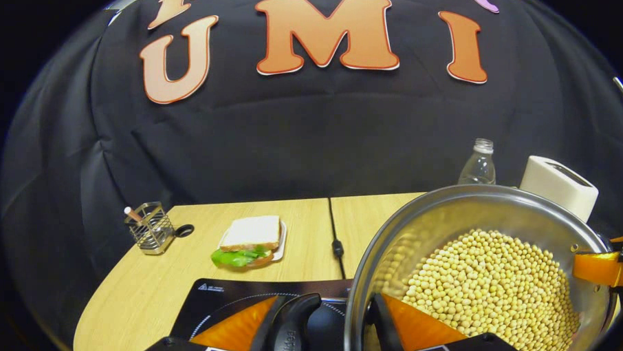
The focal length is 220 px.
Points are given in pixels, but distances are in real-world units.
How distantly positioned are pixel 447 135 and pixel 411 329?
53.9 centimetres

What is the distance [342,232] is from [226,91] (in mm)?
460

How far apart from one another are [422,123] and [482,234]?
0.369m

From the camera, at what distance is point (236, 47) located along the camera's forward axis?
1.377 ft

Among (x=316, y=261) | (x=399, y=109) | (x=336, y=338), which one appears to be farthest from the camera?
(x=399, y=109)

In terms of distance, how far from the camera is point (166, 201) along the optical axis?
0.676m

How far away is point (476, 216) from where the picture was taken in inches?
7.19

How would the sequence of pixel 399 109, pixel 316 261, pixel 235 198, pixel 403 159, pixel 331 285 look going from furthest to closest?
pixel 235 198 → pixel 403 159 → pixel 399 109 → pixel 316 261 → pixel 331 285

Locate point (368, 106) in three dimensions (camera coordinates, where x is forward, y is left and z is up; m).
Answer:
(0.465, -0.128, 0.183)

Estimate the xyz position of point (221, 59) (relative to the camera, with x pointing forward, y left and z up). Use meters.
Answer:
(0.434, 0.225, 0.332)

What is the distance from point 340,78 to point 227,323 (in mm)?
502

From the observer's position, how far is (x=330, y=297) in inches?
8.59

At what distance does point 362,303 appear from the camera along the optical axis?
0.334ft

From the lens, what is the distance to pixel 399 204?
0.504 metres

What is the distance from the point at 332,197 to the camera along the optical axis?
1.871 feet

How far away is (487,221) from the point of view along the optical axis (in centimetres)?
18.1

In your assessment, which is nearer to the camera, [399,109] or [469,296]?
[469,296]

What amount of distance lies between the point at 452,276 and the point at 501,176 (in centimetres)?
59.9

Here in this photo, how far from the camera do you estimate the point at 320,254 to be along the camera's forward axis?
36.0 cm

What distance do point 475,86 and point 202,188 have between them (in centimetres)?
86.5

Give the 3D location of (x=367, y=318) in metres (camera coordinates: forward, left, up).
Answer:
(0.105, -0.034, -0.101)

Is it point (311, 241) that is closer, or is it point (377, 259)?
point (377, 259)

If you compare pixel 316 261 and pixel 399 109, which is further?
pixel 399 109
